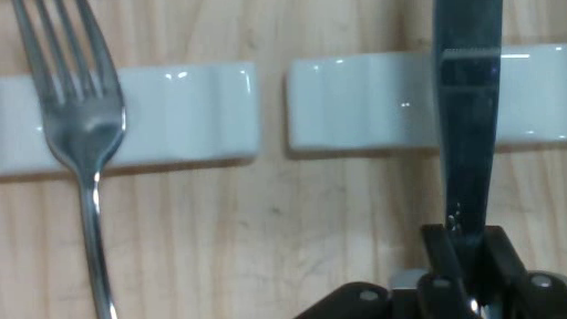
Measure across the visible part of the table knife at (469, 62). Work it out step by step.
True span ≈ 1.6 cm
Opposite edges: (435, 61), (500, 63)
Apparent span = sqrt((500 - 435)^2 + (63 - 61)^2) = 65 px
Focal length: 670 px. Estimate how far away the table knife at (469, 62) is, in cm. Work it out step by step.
Distance from the camera = focal length * true span / apparent span = 670 * 1.6 / 65 = 16.5 cm
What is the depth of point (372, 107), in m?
0.224
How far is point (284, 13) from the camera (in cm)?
22.8
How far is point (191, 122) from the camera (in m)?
0.222
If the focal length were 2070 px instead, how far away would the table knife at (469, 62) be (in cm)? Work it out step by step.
Distance from the camera = focal length * true span / apparent span = 2070 * 1.6 / 65 = 51.0 cm
